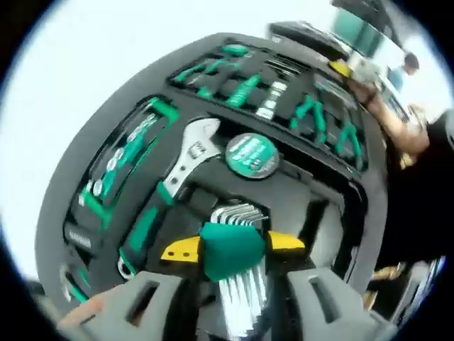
[request] Suppose the photo is turned upside down. Does the round green tape measure end up nearer the bottom than the dark tool handle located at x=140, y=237?
[reply] yes
[request] An instruction says 'move ___ from the round green tape measure to reach the dark tool handle' in the camera's view. Which word would make it wrong, left or right?
[reply] right
[request] Reading the image line by line, starting at the top like a page of text, which of the dark tool handle or the round green tape measure comes earlier?
[reply] the round green tape measure
[request] Asked which side of the round green tape measure the dark tool handle is on, which answer would be the truth, right or left?
[reply] left
